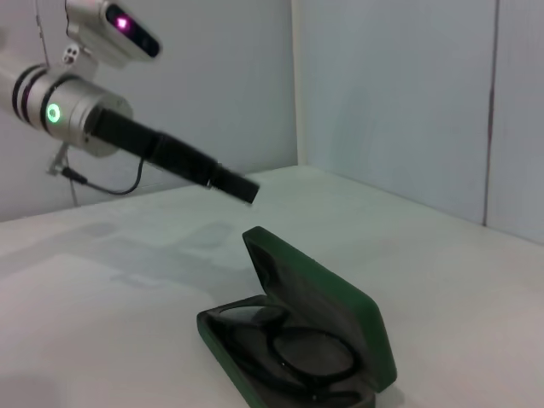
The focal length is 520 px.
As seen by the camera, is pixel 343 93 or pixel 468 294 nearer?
pixel 468 294

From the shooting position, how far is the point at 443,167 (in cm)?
65.6

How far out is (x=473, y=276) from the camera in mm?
525

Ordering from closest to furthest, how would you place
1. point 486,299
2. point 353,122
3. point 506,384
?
point 506,384 < point 486,299 < point 353,122

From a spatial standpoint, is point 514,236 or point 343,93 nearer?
point 514,236

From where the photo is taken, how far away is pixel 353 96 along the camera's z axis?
798 millimetres

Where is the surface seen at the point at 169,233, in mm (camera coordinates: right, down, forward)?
(-136, 39, 691)

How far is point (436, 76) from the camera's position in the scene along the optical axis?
63.1cm

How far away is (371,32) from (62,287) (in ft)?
1.686

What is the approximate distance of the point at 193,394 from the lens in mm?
383

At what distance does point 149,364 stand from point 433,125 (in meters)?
0.446

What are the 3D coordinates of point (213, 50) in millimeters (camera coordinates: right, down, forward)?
(-97, -253, 858)

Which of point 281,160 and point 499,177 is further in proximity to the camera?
point 281,160

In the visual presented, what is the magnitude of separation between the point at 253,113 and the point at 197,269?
1.389ft

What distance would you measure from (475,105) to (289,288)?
0.334 m

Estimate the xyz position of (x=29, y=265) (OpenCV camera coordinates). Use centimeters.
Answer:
(-28.3, 7.2, 61.3)

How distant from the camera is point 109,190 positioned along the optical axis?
85.1 cm

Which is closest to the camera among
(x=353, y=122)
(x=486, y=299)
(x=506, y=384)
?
(x=506, y=384)

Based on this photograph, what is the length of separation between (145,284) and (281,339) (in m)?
0.212

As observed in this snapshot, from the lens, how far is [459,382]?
0.375 m

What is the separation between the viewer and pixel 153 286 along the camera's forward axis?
1.800 feet

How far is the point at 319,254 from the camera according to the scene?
0.601m

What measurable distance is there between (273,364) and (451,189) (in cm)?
38.8
